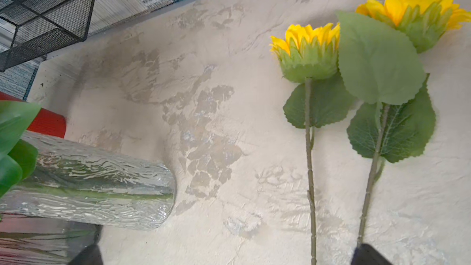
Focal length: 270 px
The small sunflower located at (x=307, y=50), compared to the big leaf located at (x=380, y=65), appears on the left side in the image.
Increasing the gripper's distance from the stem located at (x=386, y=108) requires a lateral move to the left.
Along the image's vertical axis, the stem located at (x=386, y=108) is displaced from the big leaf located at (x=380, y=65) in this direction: down.
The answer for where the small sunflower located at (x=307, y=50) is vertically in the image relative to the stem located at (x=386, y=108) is up.
